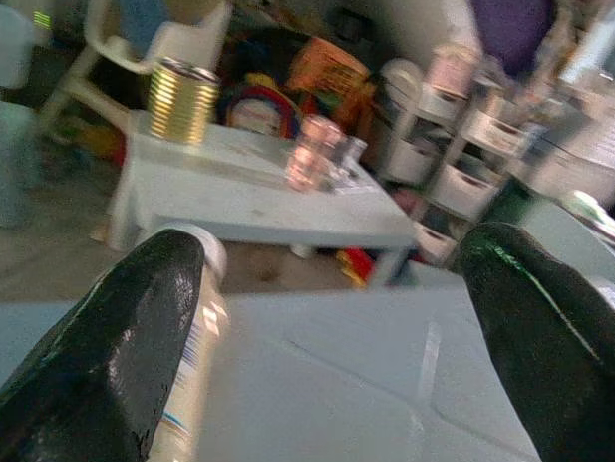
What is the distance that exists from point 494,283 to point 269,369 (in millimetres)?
142

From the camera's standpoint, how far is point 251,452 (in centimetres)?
16.6

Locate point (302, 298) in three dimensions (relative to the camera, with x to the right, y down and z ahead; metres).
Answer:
(-0.003, 0.042, 0.252)

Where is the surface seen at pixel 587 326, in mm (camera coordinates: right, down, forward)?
(44, 15, 63)

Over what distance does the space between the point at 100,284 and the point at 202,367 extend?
0.128 meters

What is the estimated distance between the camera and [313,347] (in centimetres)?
22.4

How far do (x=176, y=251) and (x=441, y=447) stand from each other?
7.17 inches

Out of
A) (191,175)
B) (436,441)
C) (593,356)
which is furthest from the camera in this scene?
(191,175)

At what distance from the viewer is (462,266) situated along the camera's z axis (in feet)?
0.333

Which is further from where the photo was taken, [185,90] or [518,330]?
[185,90]

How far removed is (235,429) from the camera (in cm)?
17.2

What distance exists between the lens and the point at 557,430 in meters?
0.069

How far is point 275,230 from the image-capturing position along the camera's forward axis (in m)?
0.865

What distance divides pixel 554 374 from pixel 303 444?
0.446ft

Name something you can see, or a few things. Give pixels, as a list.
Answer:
- bottle (187, 374)

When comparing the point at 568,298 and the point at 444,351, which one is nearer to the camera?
the point at 568,298

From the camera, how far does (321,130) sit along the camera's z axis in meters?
0.963

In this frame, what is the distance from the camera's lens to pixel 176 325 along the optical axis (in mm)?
83
